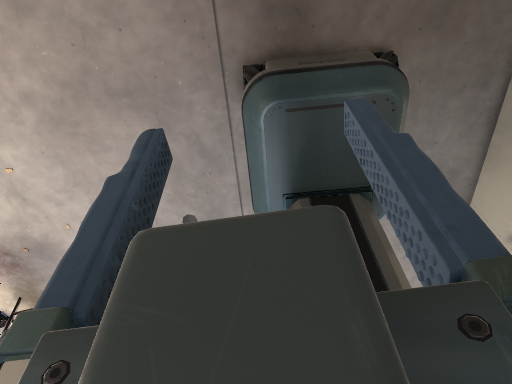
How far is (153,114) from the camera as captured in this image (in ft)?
4.096

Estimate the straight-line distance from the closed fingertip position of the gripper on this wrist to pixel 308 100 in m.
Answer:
0.841

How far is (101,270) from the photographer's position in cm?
9.4

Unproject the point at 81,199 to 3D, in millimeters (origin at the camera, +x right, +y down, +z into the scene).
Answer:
(-695, 30, 1444)

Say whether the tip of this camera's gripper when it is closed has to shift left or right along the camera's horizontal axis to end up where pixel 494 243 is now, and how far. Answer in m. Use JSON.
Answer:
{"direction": "right", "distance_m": 0.054}

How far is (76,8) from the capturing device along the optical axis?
3.457ft

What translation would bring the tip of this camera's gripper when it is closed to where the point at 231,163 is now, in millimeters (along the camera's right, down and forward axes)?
(-92, -80, 1205)

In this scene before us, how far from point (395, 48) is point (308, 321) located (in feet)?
4.207

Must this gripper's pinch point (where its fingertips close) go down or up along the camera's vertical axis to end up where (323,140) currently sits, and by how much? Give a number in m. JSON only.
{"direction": "up", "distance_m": 0.119}

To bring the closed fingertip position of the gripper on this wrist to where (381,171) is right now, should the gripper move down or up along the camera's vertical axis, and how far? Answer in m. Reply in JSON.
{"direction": "down", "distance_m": 0.022}

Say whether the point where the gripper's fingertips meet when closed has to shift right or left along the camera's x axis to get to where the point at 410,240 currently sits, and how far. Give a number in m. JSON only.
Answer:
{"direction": "right", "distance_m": 0.042}

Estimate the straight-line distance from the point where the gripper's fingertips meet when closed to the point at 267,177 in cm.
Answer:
93.8

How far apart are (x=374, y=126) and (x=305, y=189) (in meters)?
1.006

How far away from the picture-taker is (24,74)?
1157 mm

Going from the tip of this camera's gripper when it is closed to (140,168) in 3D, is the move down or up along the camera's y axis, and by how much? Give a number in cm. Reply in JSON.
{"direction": "down", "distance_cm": 1.9}

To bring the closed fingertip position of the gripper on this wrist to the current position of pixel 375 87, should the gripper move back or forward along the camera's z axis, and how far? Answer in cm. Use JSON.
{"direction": "forward", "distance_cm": 79.1}

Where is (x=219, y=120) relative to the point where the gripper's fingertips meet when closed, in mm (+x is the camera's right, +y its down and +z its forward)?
(-127, -222, 1103)

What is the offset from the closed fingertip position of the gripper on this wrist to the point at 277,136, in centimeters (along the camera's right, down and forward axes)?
(6.1, -12.9, 85.8)

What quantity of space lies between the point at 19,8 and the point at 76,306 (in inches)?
50.58

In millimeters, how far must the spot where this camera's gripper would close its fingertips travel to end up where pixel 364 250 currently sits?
829
